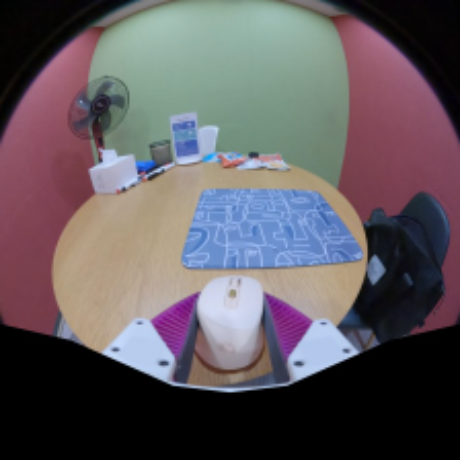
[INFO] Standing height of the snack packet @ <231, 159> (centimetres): 2.9
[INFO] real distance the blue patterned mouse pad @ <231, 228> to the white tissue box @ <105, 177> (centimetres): 44.7
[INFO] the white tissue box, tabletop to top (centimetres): 9.3
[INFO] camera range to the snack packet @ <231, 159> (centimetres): 59.5
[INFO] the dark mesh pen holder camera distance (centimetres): 60.0
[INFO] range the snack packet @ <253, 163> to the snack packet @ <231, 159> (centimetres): 8.2
